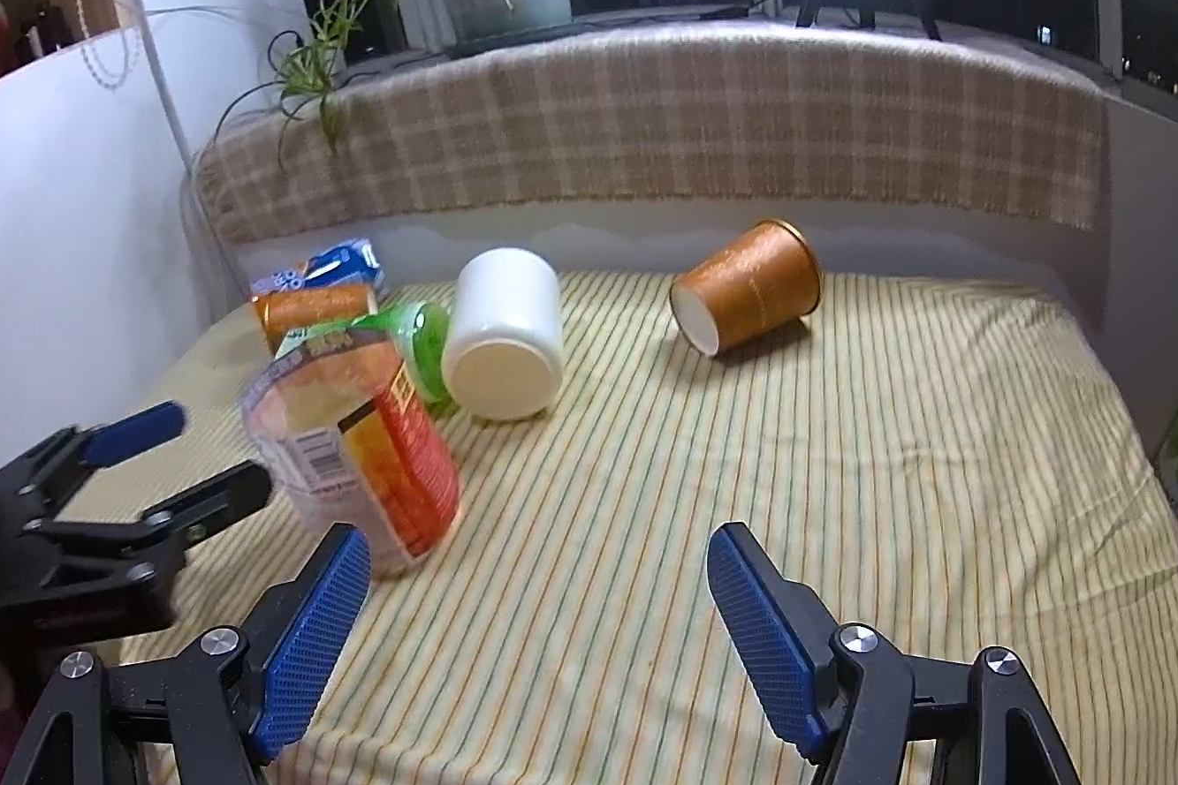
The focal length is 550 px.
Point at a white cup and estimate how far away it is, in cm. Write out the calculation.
Position in the image: (506, 347)
Edge pixels: (446, 335), (561, 335)
Apparent size = 561 - 446 = 115 px
Actual size ≈ 6.4 cm
Depth = focal length · actual size / apparent size = 550 · 6.4 / 115 = 30.6 cm
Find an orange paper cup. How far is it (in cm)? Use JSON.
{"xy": [749, 298], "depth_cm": 30.6}
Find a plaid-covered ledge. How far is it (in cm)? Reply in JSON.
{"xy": [639, 117], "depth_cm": 37.4}
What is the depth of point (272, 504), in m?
0.306
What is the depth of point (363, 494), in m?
0.220
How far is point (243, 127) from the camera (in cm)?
49.8
